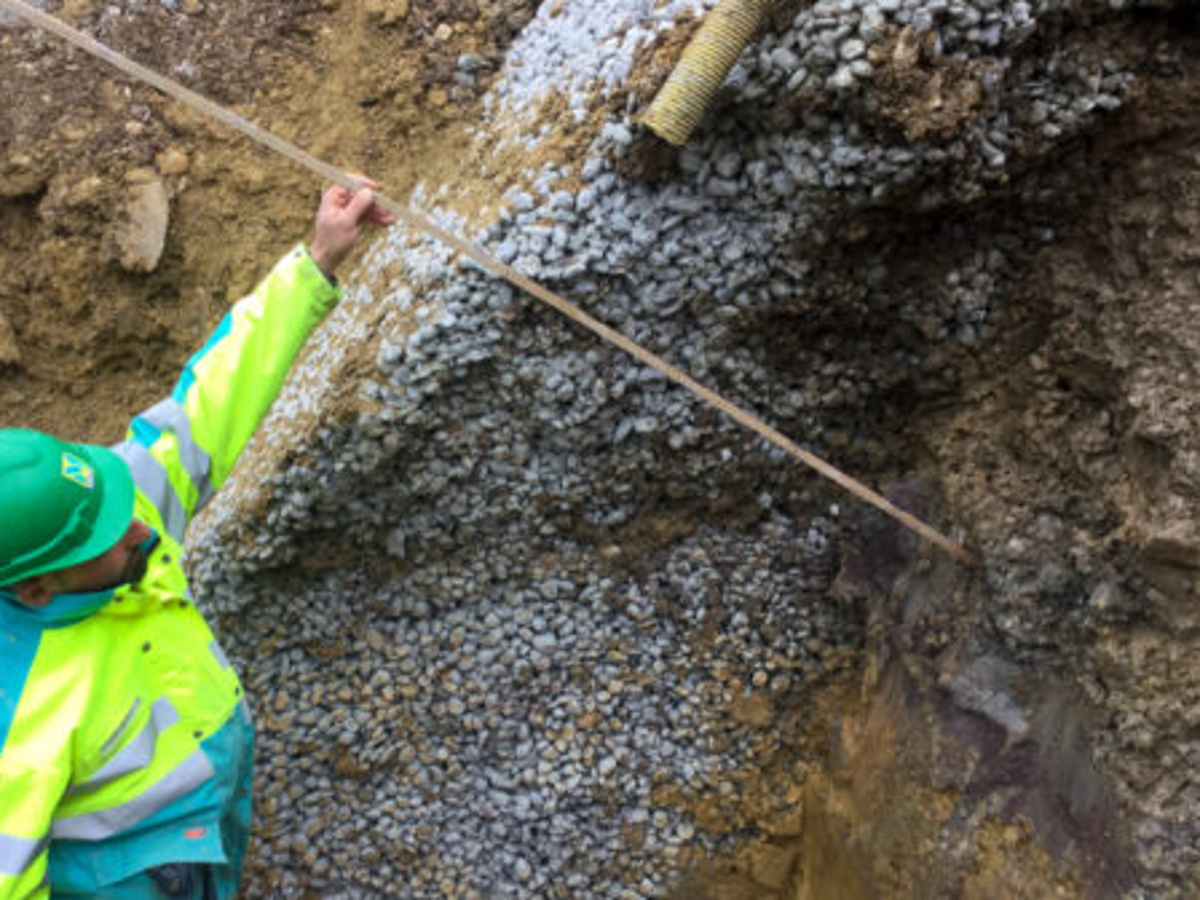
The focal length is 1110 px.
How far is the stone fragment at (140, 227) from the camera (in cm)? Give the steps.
Opposite edges: (155, 173), (128, 271)
Physical size: about 35.9 cm
Size in pixels = sqrt((155 - 128)^2 + (271 - 173)^2) = 102 px
Depth = focal length * physical size / size in pixels = 1110 * 35.9 / 102 = 390.7 cm
